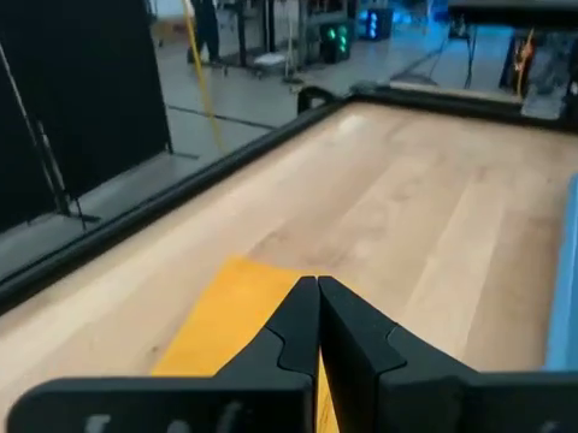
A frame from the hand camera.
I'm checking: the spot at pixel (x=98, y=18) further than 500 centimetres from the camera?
No.
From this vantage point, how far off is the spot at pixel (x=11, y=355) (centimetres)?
It's about 26.7 centimetres away.
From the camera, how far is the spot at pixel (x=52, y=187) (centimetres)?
About 205.4 centimetres.
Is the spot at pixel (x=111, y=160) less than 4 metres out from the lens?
Yes.
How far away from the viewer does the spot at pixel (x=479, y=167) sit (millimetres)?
I'd estimate 517 millimetres.
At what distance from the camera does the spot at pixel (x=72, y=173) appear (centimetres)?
225.8 centimetres, roughly.
